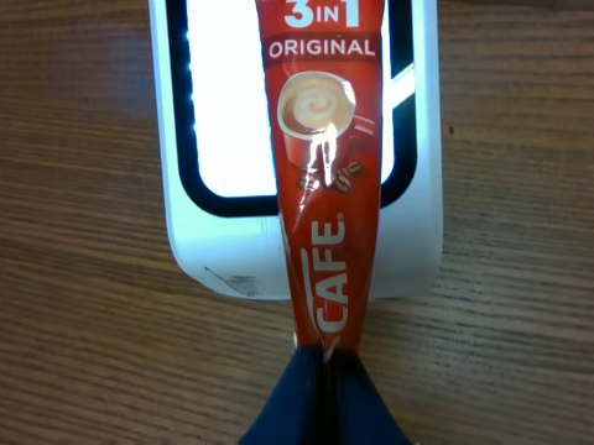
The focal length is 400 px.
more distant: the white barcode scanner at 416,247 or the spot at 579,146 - The spot at 579,146
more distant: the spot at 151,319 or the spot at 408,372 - The spot at 151,319
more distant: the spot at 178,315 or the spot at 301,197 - The spot at 178,315
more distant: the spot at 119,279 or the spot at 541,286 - The spot at 119,279
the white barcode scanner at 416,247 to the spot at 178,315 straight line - 5 inches
